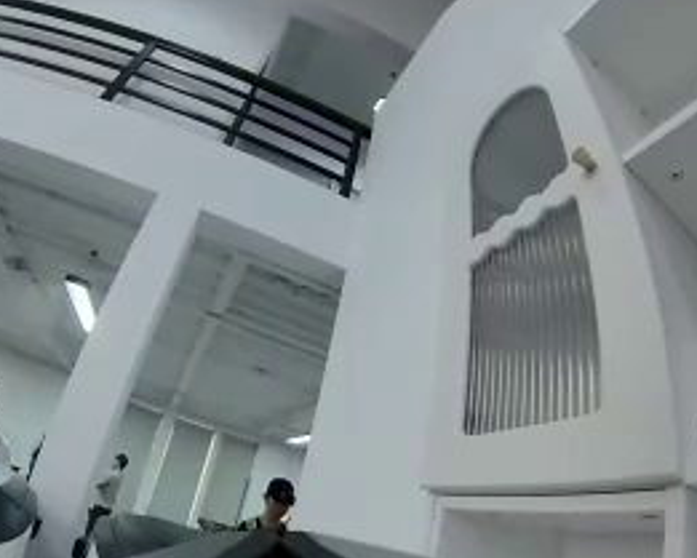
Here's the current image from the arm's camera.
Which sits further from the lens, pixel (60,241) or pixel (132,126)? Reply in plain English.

Pixel (60,241) is further away.

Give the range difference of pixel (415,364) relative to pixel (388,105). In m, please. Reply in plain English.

About -1.40 m.

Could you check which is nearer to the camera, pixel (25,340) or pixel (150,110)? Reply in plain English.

The nearer one is pixel (150,110).

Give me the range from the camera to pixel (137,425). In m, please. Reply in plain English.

It's about 4.76 m away.

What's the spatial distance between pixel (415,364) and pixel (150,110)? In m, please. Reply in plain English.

approx 2.06 m

